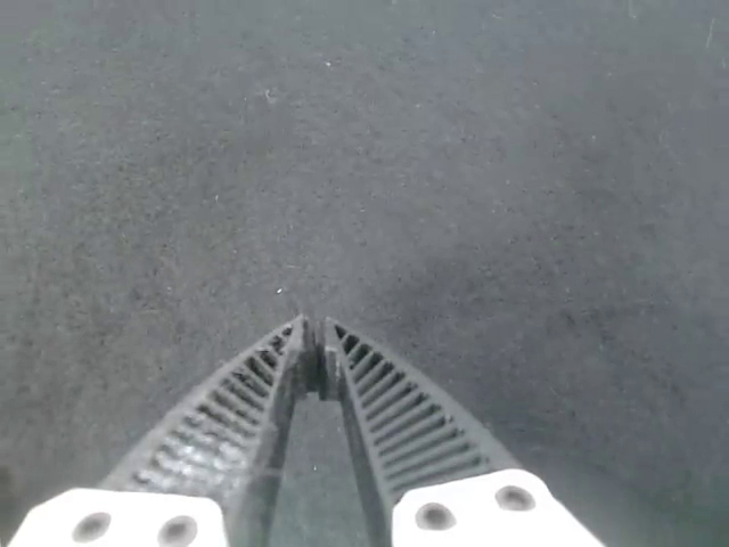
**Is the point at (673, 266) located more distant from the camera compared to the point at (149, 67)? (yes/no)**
No

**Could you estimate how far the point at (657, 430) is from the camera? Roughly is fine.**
About 158 mm

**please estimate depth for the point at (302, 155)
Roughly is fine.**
About 204 mm

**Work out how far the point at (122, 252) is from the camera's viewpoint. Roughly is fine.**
About 199 mm

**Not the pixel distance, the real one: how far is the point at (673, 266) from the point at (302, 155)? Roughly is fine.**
About 138 mm

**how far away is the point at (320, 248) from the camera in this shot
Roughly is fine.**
About 190 mm

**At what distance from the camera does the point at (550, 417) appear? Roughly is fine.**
About 163 mm

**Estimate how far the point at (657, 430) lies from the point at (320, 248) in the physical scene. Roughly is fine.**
About 124 mm

